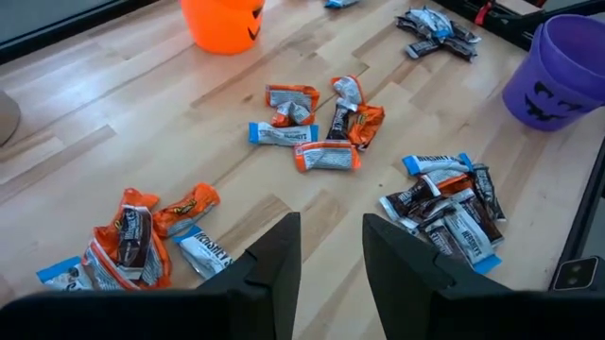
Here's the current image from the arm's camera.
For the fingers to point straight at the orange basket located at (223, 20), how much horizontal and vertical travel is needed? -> Left by 0.125 m; up by 0.111 m
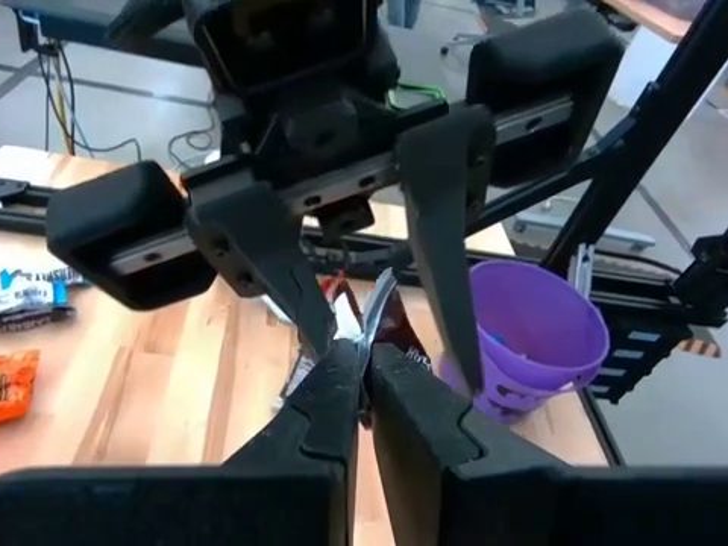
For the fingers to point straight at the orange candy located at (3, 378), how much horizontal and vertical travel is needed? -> Left by 0.290 m; down by 0.175 m
